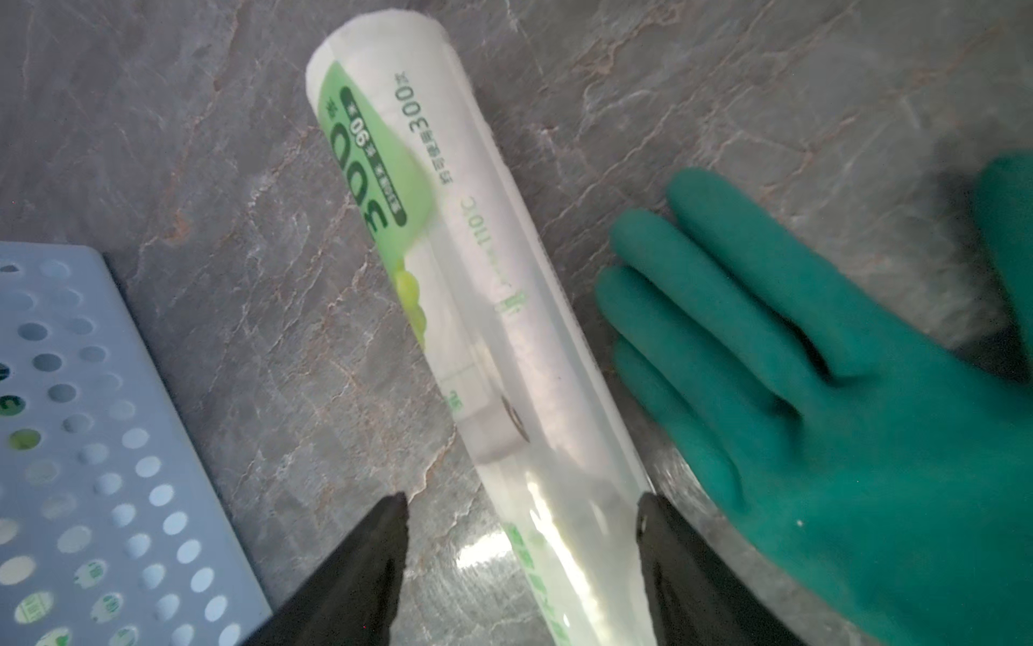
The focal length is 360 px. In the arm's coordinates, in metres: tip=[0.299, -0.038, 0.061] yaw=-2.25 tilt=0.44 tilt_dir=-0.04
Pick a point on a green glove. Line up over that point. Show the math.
Green glove: at (809, 392)
Spot straight below the gripper: (520, 519)
Gap right in the image ≈ 0.073 m
Gap up in the image ≈ 0.032 m
Image right, in the arm's axes = (cos(yaw), sin(yaw)) = (cos(-2.25), sin(-2.25)) = (-0.628, -0.778)
Image up, in the arm's axes = (-sin(yaw), cos(yaw)) = (0.778, -0.628)
Move = gap right × image right + gap up × image up = 0.073 × (-0.628, -0.778) + 0.032 × (0.778, -0.628) = (-0.021, -0.077) m
New position = tip + move = (0.299, -0.038) + (-0.021, -0.077) = (0.278, -0.115) m
Length of the move = √((-0.021)² + (-0.077)²) = 0.080 m
Lined up before the move (within 0.02 m)? 0.080 ≥ 0.02, so no
